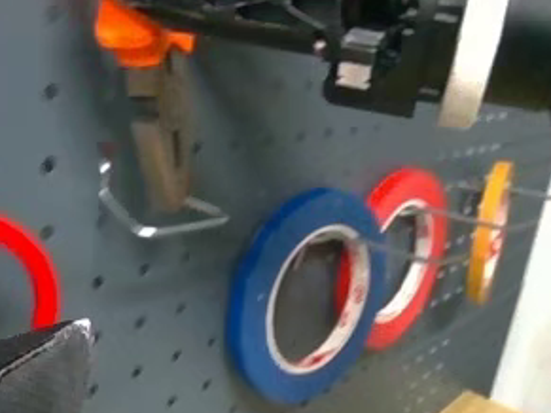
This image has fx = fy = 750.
The distance from the camera to the spot at pixel (x=468, y=21) is 19.4 cm.
The estimated distance from the spot at pixel (x=527, y=67) to the spot at pixel (x=161, y=182) is 13.1 cm.
Looking at the spot at pixel (x=527, y=67) and the spot at pixel (x=97, y=251), the camera sits closer to the spot at pixel (x=527, y=67).
Ranking the spot at pixel (x=214, y=398) and the spot at pixel (x=161, y=182) by depth, the farther comes out as the spot at pixel (x=214, y=398).
The spot at pixel (x=21, y=76) appears at a camera distance of 24.6 cm.
The spot at pixel (x=173, y=251) sits 32.3 cm from the camera.
